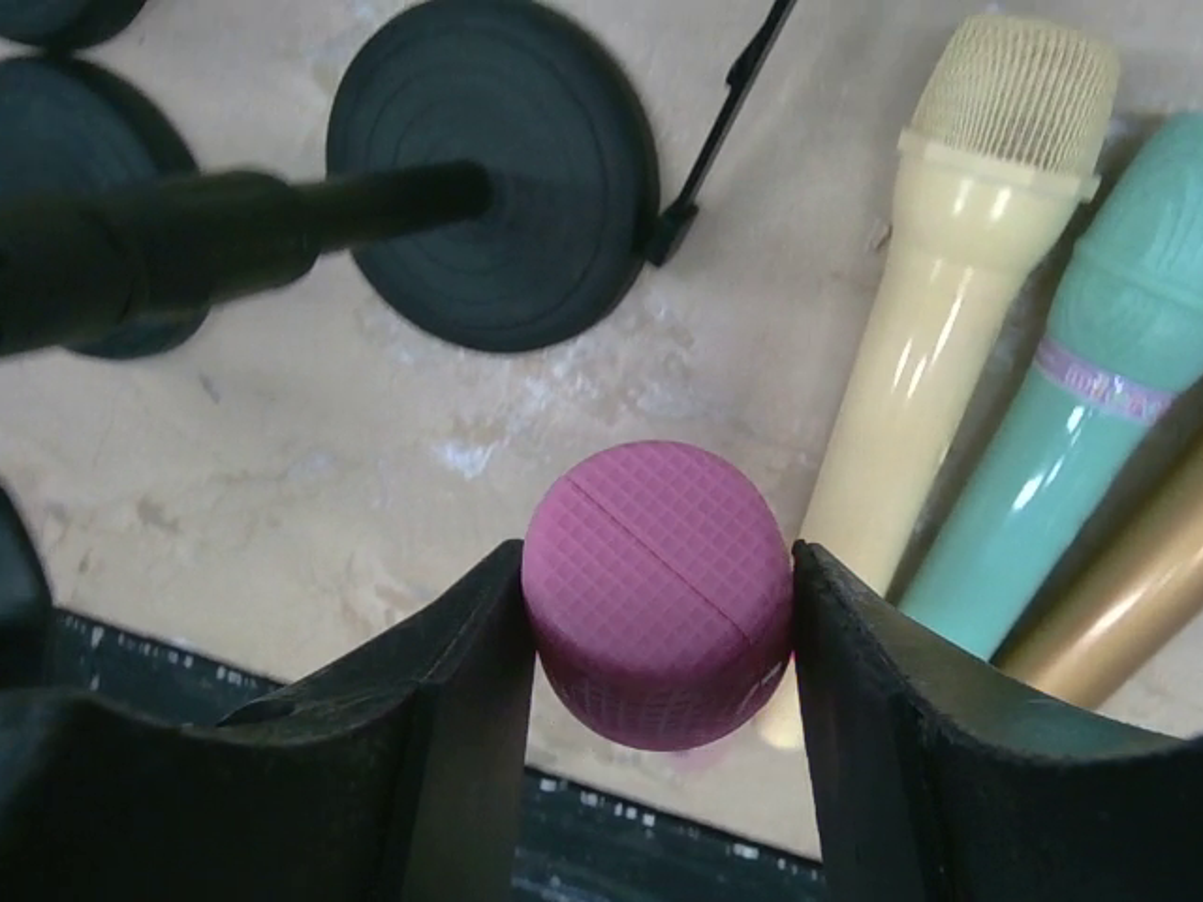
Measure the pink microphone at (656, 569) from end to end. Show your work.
Real size ≈ 5.0 cm
Edges: (656, 440), (656, 750)
Size in the image = 750 − 440 = 310 px
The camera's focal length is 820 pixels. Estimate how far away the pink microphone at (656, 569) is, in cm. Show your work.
Distance = focal length × real size / size in the image = 820 × 5.0 / 310 = 13.2 cm
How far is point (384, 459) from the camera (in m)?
0.32
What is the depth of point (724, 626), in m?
0.12
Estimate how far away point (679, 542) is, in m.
0.12
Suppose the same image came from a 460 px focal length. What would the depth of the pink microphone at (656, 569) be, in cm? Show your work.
Distance = focal length × real size / size in the image = 460 × 5.0 / 310 = 7.4 cm
